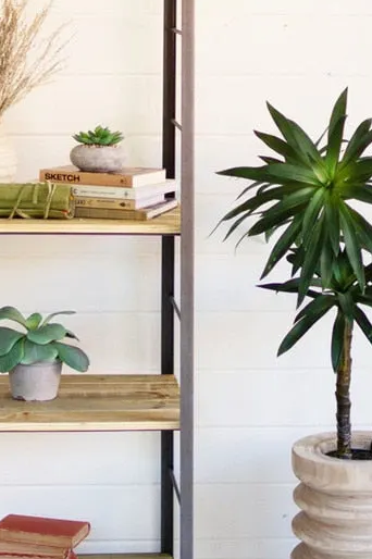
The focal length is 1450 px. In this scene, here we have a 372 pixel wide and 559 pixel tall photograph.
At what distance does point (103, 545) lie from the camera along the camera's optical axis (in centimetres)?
388

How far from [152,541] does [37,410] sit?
2.34 ft

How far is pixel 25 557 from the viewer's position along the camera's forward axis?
3500 mm

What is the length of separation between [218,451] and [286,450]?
0.60 feet

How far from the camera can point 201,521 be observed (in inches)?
154

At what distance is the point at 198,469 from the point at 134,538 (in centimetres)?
25

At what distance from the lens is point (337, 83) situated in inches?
147

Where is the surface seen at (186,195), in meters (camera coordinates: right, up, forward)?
(0.00, 0.19, 3.24)

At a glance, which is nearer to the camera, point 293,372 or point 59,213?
point 59,213

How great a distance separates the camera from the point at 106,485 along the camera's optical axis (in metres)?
3.86

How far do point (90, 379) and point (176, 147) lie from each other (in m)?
0.63

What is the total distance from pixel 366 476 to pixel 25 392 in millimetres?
824

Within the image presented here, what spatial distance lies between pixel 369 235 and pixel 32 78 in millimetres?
973

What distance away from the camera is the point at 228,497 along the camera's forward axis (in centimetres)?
389

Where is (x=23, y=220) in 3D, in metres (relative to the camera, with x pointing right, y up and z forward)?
(-0.36, 0.13, 3.25)

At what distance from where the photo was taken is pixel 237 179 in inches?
147

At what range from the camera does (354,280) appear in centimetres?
342

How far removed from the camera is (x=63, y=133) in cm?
371

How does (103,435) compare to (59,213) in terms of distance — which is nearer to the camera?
(59,213)

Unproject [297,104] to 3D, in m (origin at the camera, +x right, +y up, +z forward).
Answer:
(0.29, 0.45, 3.73)
